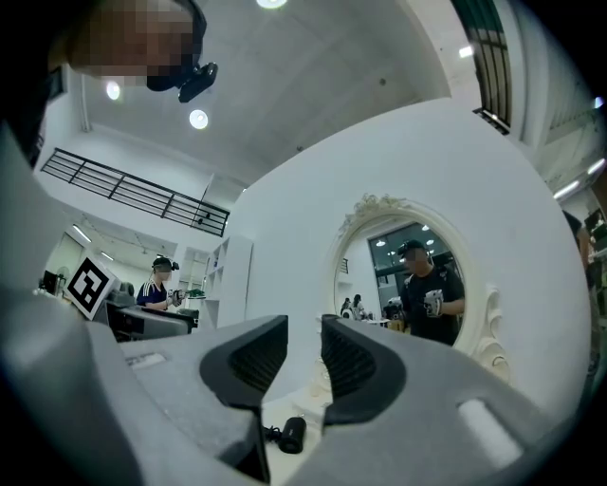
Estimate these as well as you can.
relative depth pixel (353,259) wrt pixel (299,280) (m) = -0.19
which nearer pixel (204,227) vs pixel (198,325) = pixel (198,325)
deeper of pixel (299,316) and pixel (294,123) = pixel (294,123)
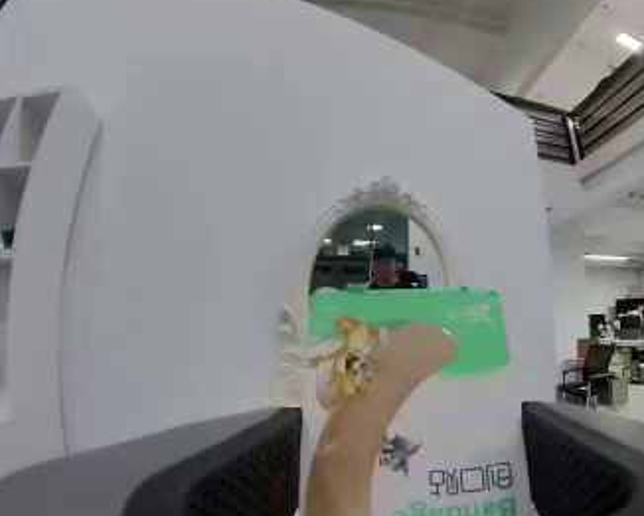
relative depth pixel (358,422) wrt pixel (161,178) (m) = -1.01
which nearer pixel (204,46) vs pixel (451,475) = pixel (451,475)
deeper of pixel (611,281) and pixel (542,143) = pixel (611,281)
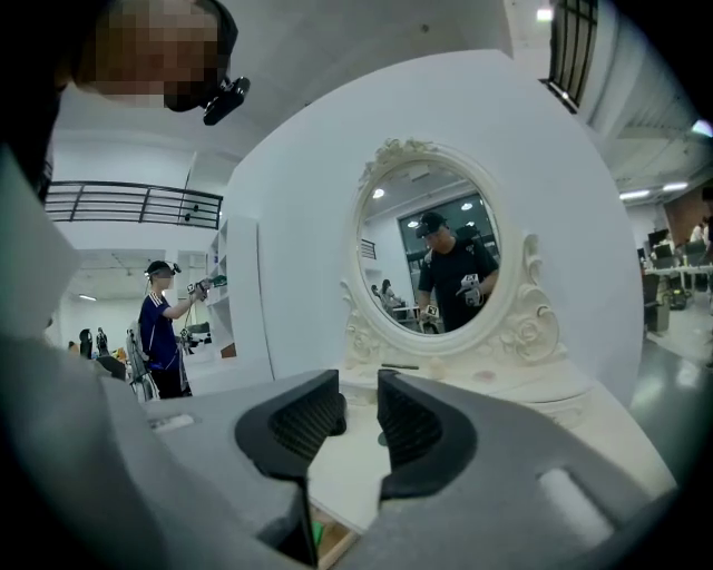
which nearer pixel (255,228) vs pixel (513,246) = pixel (513,246)
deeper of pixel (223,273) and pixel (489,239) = pixel (223,273)
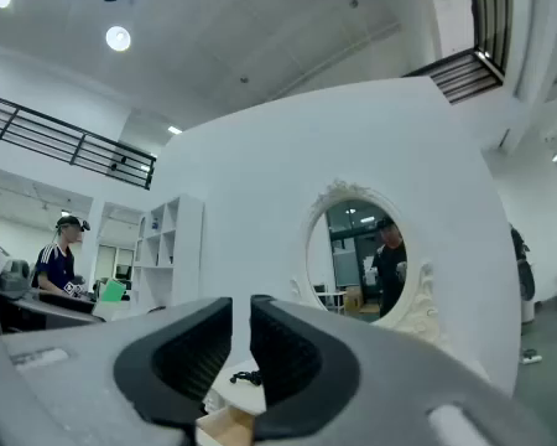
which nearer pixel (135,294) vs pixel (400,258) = pixel (400,258)
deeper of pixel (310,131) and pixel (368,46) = pixel (368,46)
